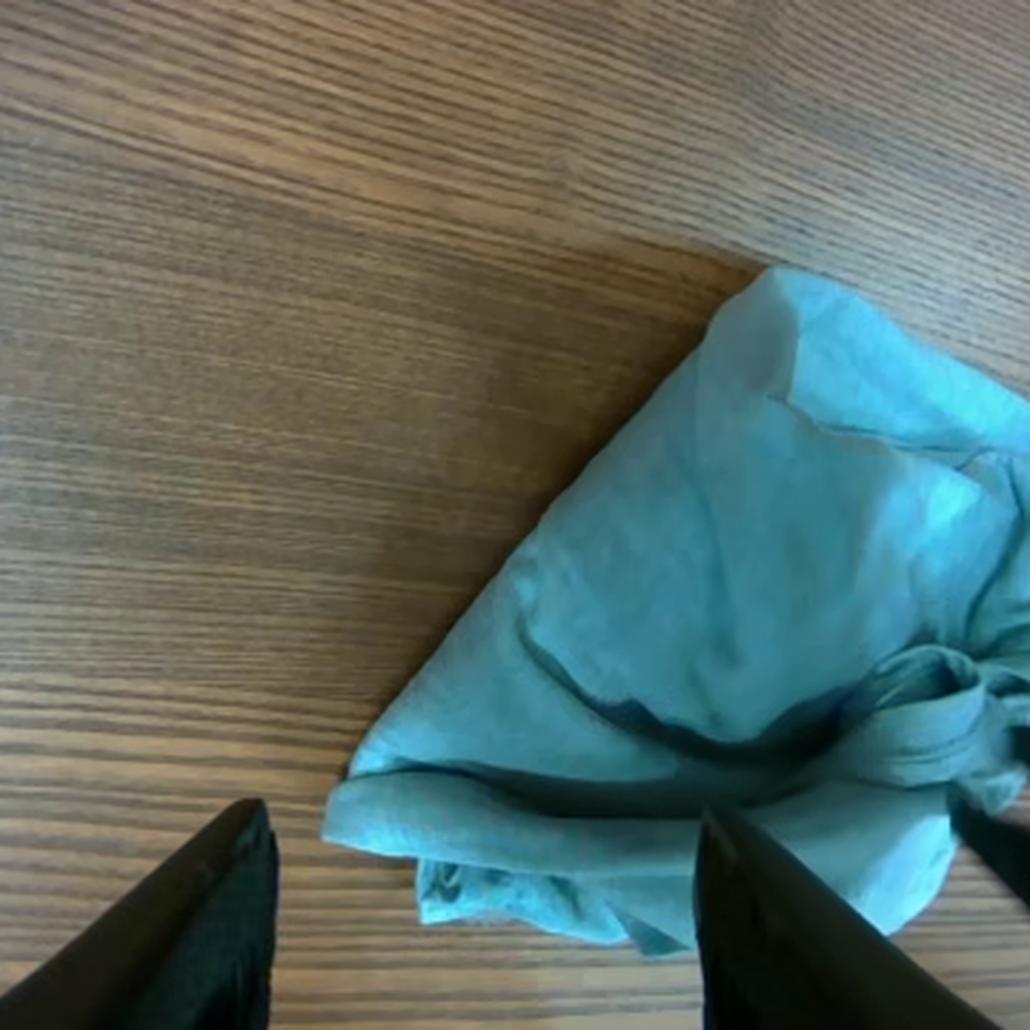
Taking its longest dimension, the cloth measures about 20.5 centimetres.
